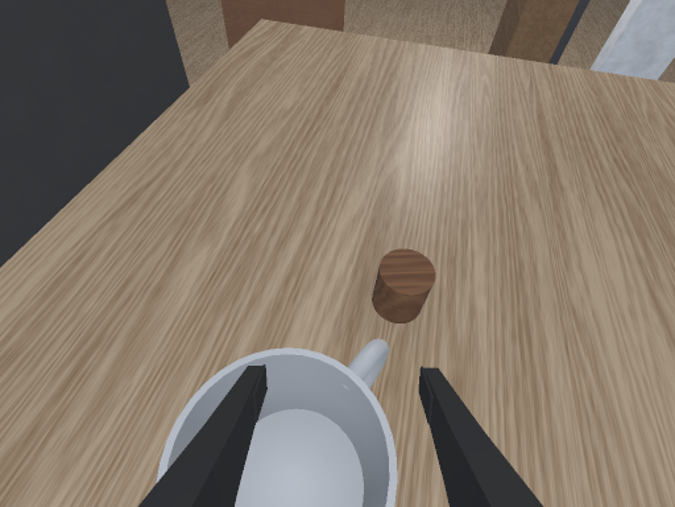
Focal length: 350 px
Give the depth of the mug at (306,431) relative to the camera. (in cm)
About 22.0 centimeters.
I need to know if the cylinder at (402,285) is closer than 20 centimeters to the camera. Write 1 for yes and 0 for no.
0
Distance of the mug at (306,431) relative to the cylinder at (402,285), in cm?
It comes to 11.1 centimeters.
